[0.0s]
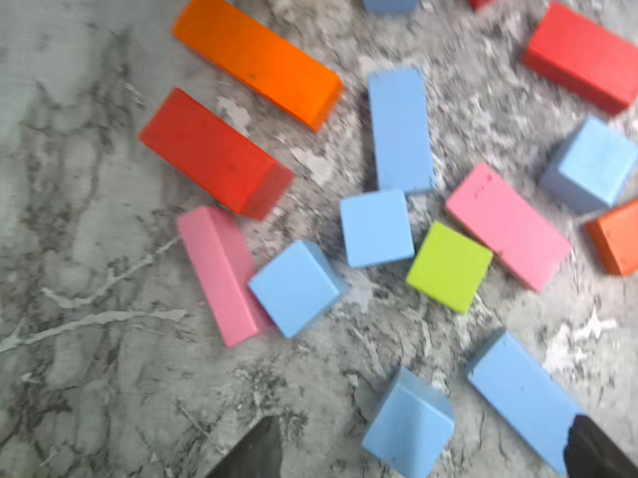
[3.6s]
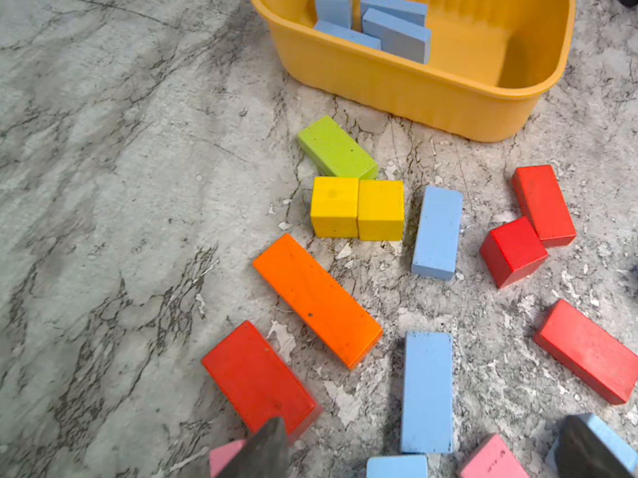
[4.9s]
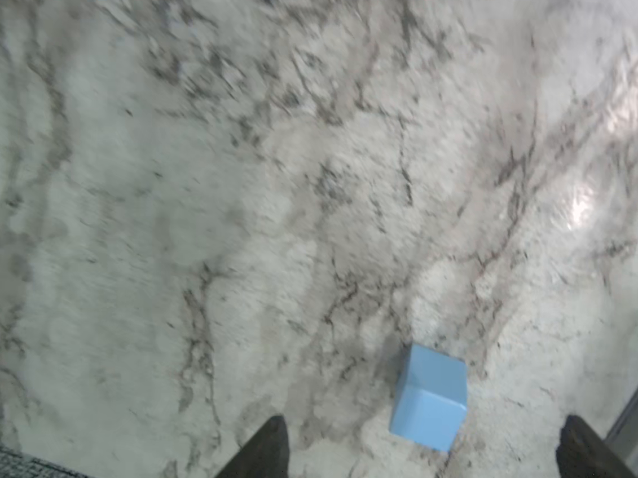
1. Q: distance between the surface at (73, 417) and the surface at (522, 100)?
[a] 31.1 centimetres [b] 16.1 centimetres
a
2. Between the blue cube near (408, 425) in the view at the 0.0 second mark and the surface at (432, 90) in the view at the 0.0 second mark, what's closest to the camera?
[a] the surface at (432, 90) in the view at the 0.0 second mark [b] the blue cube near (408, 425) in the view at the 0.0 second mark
b
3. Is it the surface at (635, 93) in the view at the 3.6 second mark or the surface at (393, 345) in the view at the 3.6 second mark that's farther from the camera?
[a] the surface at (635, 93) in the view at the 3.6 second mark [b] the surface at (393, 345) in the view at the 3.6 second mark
a
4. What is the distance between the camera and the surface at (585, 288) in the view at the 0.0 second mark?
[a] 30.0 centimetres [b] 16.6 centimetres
b
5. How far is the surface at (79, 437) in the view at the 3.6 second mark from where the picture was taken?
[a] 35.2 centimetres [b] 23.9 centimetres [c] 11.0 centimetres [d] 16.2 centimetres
b
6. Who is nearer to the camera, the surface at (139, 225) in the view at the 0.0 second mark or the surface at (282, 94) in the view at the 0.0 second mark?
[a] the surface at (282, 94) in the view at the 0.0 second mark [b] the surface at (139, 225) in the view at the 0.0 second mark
a
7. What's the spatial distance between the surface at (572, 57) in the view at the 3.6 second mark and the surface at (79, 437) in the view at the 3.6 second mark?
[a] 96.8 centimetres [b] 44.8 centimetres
b
